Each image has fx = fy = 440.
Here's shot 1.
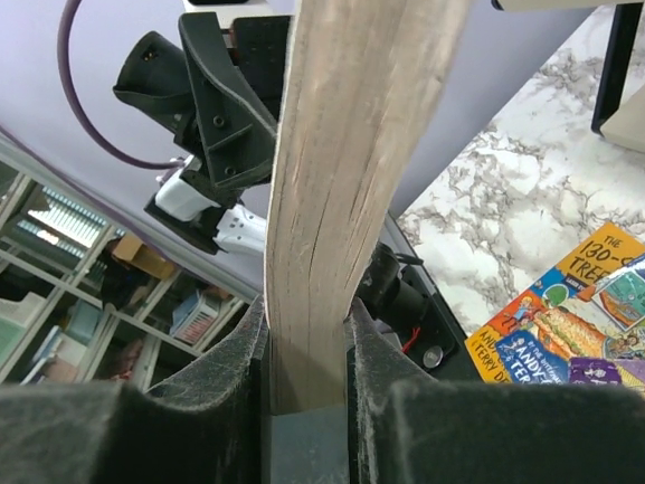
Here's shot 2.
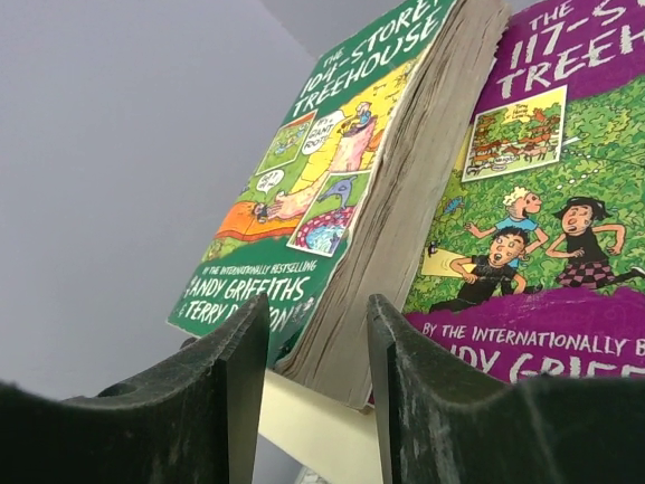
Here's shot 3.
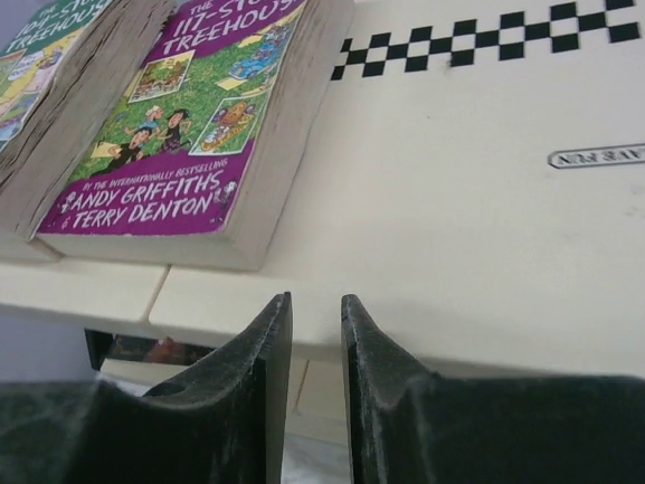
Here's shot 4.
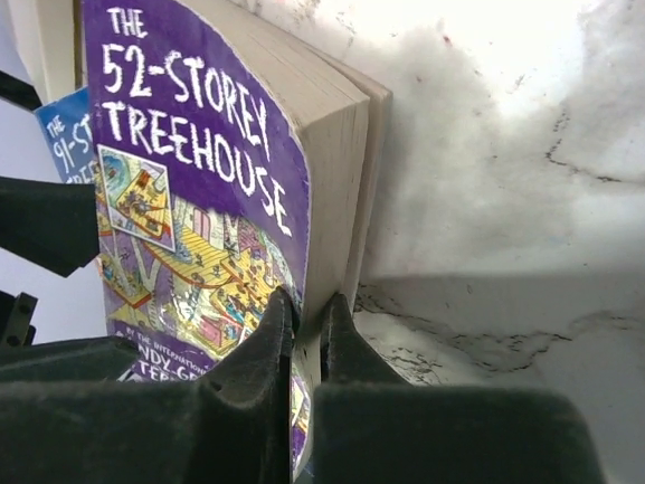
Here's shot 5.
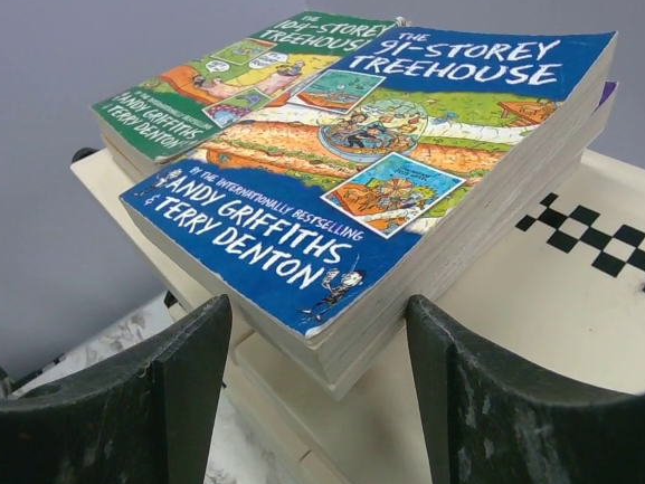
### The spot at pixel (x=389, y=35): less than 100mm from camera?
No

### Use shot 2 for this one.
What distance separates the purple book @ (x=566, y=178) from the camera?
Estimated at 141mm.

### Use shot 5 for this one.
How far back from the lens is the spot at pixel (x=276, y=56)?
The spot at pixel (x=276, y=56) sits about 318mm away.

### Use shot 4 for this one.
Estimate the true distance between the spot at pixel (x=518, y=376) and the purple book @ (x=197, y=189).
approx 112mm

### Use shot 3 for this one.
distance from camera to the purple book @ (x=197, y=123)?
About 224mm from the camera.

